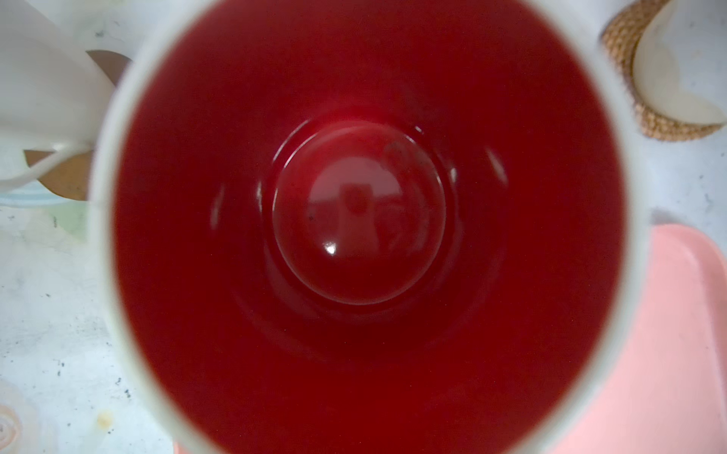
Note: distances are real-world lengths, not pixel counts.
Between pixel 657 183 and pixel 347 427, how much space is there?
0.876ft

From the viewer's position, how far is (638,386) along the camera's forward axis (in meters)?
0.175

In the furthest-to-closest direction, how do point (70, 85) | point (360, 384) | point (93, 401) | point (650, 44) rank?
1. point (93, 401)
2. point (650, 44)
3. point (70, 85)
4. point (360, 384)

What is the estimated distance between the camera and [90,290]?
0.639 ft

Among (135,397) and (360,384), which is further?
(135,397)

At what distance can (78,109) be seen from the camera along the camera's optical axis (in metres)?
0.155

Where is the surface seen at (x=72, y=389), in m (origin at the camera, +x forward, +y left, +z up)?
(0.190, 0.209, -0.119)

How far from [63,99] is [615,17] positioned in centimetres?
37.7

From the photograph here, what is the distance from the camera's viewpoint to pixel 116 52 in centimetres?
19.7

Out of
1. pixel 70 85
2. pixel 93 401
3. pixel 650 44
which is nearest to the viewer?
pixel 70 85

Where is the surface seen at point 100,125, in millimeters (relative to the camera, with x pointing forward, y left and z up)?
(175, 174, 60)

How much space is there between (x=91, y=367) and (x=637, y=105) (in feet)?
1.450

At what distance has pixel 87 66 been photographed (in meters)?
0.164

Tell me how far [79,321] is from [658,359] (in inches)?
16.45

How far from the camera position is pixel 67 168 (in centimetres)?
19.0

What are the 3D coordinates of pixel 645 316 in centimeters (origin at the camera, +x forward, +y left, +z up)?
(17.8, -20.3, -6.4)

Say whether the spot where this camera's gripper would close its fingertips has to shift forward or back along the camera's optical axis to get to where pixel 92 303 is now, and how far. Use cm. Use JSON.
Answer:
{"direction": "forward", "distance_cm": 10.0}

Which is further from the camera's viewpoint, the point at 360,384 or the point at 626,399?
the point at 626,399

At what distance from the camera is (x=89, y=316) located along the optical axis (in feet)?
0.635

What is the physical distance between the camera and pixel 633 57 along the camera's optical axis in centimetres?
18.7

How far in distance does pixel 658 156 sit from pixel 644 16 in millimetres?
99

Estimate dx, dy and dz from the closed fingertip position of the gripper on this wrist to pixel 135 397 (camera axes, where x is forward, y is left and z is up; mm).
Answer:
(94, 160, -72)

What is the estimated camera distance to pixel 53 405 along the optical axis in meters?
0.190

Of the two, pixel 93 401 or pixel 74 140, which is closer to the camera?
pixel 74 140

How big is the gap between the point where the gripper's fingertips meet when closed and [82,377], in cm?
23.2

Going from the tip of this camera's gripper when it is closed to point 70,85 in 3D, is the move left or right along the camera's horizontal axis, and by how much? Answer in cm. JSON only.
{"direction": "left", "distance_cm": 16.4}

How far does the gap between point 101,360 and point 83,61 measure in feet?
0.642
